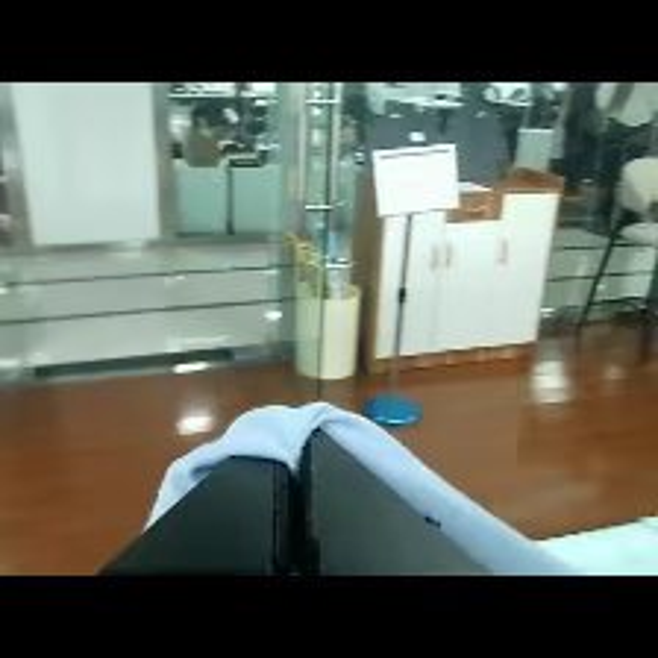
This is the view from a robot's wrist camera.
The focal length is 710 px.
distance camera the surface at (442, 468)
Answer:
210.6 cm, roughly.
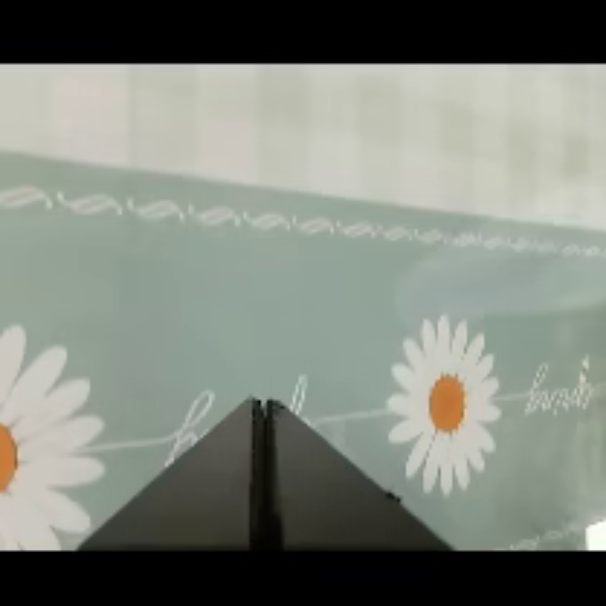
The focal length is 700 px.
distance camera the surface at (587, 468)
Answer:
60.2 cm, roughly.
